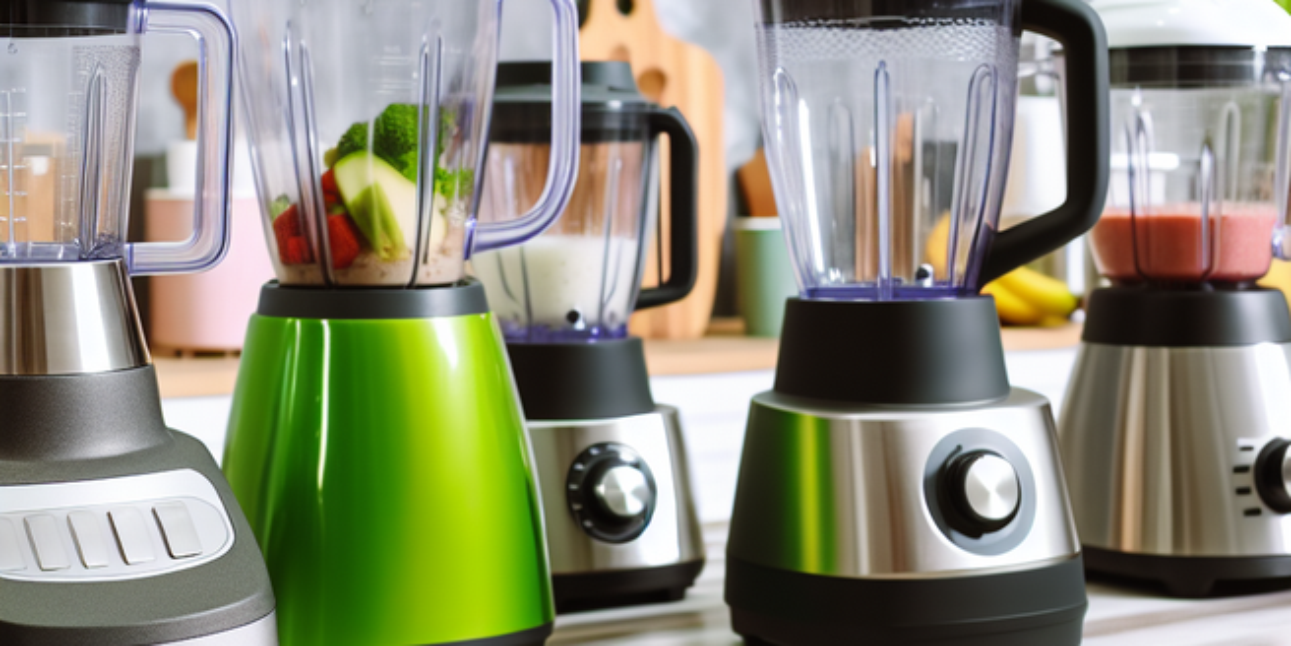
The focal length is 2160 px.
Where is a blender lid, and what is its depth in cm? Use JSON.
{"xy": [595, 95], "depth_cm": 152.9}
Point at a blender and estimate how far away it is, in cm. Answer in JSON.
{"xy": [589, 331], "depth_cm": 156.8}
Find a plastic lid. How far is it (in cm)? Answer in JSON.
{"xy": [593, 87], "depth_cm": 153.8}
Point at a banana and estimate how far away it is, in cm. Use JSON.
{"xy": [1042, 292], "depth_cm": 226.9}
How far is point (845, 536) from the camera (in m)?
1.329
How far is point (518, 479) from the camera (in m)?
1.298
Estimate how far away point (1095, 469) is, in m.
1.554
